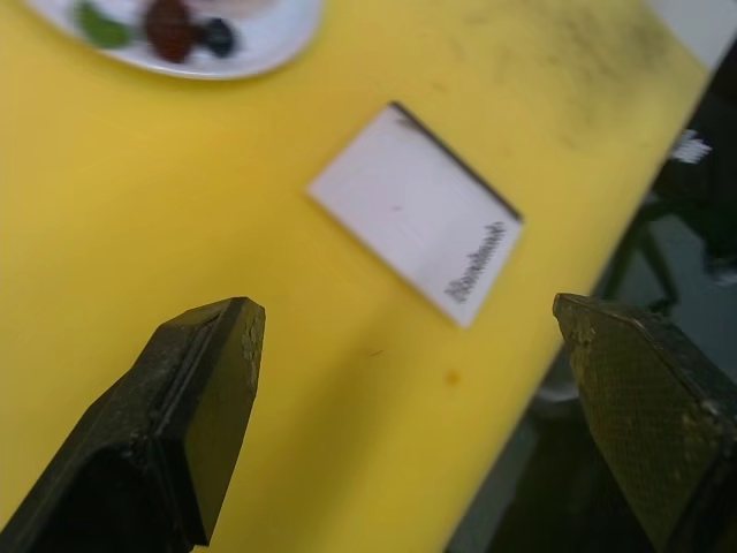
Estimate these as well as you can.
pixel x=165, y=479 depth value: 60 millimetres
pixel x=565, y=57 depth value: 293 millimetres
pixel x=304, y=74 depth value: 196 millimetres
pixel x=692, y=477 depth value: 61 millimetres
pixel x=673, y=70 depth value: 350 millimetres
